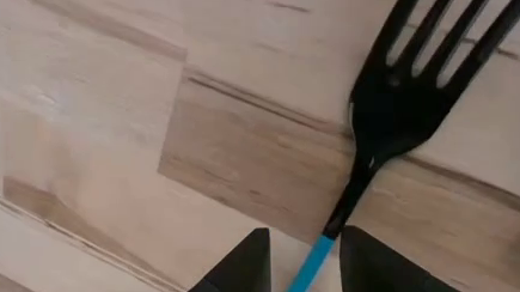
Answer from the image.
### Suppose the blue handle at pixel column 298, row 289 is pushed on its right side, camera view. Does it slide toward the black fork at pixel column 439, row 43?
no

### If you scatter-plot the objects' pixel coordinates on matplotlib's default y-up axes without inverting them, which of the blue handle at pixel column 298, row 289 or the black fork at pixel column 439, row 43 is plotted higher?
the blue handle

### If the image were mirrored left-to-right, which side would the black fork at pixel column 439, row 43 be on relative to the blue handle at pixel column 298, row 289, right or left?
left

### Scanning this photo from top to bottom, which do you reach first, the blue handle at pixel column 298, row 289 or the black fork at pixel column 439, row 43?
the black fork

